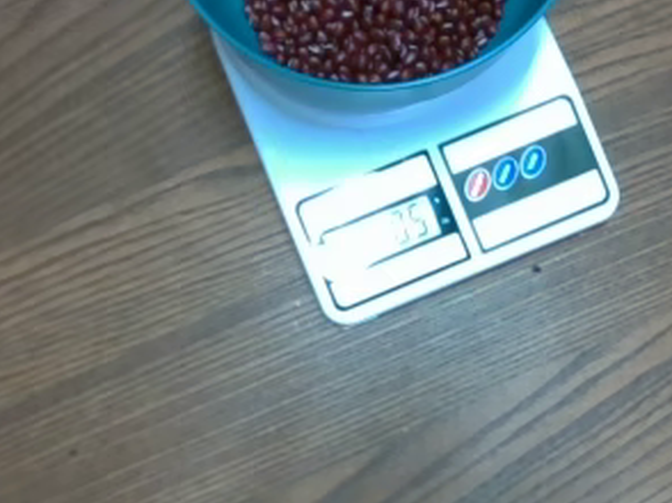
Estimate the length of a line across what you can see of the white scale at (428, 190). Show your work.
Actual span ≈ 15.3 cm
Edge pixels: (272, 188), (569, 68)
Span in pixels = √((569 - 272)² + (188 - 68)²) = 320 px
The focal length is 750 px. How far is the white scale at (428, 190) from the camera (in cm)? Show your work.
Depth = focal length × actual span / span in pixels = 750 × 15.3 / 320 = 35.9 cm
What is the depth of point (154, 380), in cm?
36.0
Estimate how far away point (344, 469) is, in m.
0.355
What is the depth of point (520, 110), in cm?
35.5
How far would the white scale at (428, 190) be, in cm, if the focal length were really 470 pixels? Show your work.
Depth = focal length × actual span / span in pixels = 470 × 15.3 / 320 = 22.5 cm
